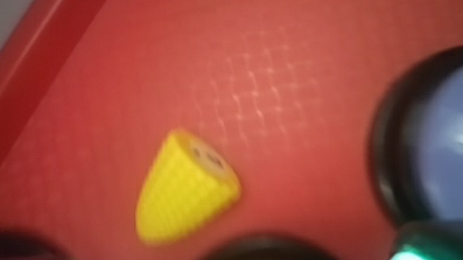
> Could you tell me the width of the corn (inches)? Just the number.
1.2
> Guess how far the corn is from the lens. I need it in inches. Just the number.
5.4
